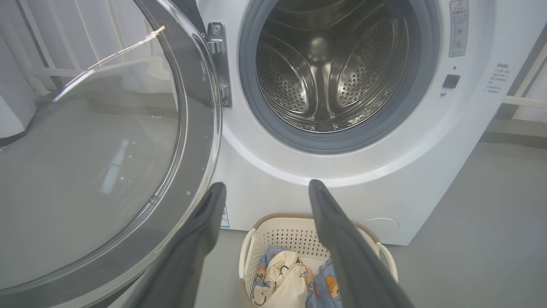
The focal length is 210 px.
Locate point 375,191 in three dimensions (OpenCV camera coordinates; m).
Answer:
(0.234, 0.096, 0.474)

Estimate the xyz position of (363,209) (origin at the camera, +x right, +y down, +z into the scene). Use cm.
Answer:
(22.1, 14.5, 50.9)

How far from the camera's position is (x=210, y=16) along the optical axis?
32.4 centimetres

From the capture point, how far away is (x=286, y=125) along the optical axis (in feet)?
1.46

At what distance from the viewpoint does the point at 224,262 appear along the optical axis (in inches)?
21.56

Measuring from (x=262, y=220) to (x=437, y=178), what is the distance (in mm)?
390

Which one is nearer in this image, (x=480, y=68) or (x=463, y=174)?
(x=480, y=68)

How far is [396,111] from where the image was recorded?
0.39m

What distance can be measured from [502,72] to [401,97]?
0.15 metres

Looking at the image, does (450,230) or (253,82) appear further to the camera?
(450,230)

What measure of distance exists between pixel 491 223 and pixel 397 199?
48.7 cm

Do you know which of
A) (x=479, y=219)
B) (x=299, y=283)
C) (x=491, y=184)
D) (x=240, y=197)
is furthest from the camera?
(x=491, y=184)

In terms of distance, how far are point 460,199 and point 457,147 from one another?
520mm

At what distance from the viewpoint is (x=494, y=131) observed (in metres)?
1.10

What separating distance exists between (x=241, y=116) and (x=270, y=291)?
0.36 meters

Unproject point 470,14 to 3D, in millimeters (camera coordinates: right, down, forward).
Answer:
(291, -197, 291)

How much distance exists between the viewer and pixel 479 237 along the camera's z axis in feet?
2.02

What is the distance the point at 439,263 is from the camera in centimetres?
55.0

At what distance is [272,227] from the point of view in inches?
20.57

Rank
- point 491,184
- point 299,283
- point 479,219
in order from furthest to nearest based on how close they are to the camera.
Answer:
point 491,184
point 479,219
point 299,283

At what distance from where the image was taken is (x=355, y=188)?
474 millimetres

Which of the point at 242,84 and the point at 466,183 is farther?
the point at 466,183

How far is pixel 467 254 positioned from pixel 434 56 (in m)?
0.58
